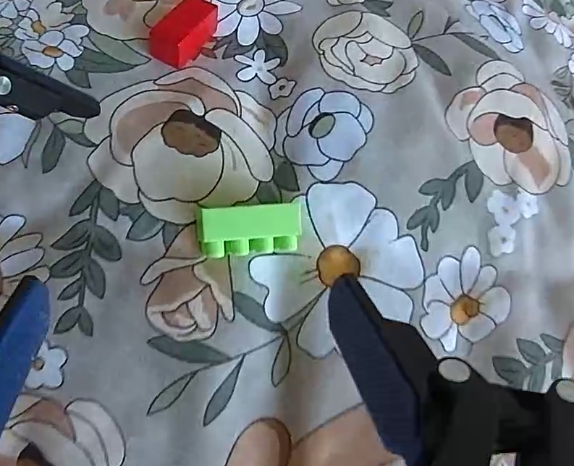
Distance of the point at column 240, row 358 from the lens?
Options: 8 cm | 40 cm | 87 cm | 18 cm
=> 18 cm
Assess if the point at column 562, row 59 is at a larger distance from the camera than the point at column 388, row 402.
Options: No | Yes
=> Yes
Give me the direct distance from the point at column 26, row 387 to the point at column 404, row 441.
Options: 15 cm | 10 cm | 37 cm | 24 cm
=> 15 cm
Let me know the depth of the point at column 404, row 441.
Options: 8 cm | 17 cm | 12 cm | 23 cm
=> 8 cm
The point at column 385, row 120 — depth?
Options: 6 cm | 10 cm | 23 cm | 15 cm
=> 23 cm
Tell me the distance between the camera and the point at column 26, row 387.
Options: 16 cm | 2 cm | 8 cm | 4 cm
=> 16 cm
